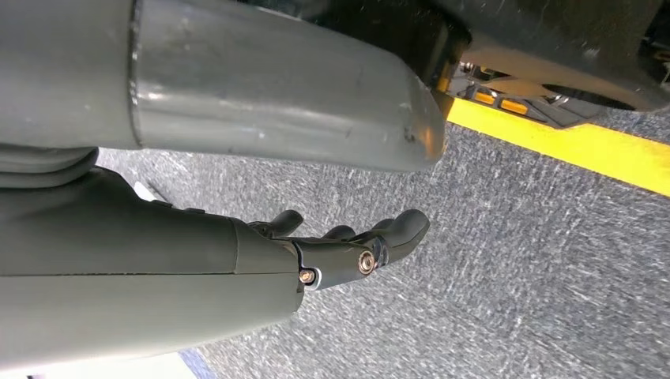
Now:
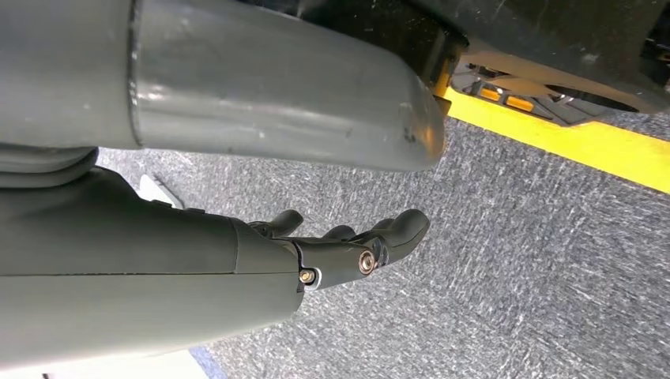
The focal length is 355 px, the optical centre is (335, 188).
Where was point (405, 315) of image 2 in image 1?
[403, 320]
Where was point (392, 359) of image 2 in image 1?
[390, 364]
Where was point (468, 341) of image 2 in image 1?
[467, 345]
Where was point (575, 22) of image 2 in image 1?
[577, 17]
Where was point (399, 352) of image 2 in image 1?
[397, 357]
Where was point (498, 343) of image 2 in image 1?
[497, 346]
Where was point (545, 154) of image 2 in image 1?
[540, 156]
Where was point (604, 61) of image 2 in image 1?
[604, 57]
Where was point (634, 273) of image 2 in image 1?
[629, 273]
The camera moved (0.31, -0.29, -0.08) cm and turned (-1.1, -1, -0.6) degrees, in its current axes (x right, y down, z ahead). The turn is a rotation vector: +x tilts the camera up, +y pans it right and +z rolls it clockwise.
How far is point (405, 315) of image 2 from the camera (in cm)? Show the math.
Match in image 1: (403, 320)
Lens distortion: small
Without the rotation = (403, 320) rotated by (1.1, 1, 0.6) degrees = (408, 313)
Parallax in x = 408 - 405 = 3 px, too small to triangulate
Estimated depth ≈ 46.0 cm
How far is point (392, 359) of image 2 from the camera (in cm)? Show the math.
Match in image 1: (390, 364)
Lens distortion: small
Without the rotation = (390, 364) rotated by (1.1, 1, 0.6) degrees = (394, 357)
Parallax in x = 394 - 392 = 2 px, too small to triangulate
Estimated depth ≈ 47.2 cm
